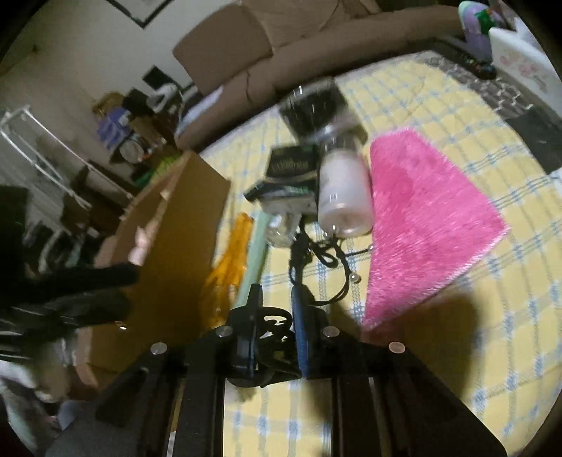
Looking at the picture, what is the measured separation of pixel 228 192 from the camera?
1.099ft

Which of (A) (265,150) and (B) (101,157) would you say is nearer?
(A) (265,150)

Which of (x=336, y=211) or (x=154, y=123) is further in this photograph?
(x=154, y=123)

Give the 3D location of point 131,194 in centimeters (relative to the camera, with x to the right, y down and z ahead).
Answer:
(-90.8, -24.4, 112.9)

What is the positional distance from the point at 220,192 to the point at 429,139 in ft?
0.963

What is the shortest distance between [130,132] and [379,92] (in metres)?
1.805

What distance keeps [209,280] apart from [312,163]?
17.5cm

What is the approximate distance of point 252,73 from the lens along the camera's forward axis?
2.667 feet

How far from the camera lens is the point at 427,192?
0.483 feet

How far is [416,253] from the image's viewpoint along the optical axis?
0.125 metres

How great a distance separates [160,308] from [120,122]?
6.064 ft

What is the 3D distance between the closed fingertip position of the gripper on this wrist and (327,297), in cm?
6.5

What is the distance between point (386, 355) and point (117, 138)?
2.047 m

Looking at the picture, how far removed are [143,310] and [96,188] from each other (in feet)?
5.364

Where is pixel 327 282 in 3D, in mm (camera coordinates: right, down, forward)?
(45, 43, 181)

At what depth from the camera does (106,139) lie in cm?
132.2

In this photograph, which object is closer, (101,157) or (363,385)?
(363,385)

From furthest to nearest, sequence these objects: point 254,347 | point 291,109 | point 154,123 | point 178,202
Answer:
point 154,123 → point 178,202 → point 291,109 → point 254,347

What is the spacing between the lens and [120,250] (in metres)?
0.346

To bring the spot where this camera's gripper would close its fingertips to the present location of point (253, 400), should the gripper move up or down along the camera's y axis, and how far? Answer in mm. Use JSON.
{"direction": "down", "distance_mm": 119}

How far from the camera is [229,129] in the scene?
91.7 centimetres

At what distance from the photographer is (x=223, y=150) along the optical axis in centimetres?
45.3

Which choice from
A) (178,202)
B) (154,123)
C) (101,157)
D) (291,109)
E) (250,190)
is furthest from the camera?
(101,157)

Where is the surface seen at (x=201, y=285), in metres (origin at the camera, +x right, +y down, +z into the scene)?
(-0.091, 0.064, 0.249)

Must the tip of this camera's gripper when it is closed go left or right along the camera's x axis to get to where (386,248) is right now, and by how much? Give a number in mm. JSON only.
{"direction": "right", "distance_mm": 76}

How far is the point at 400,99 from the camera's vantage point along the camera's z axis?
0.229m

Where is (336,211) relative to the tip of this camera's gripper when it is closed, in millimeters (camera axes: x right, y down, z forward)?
(47, -54, 38)
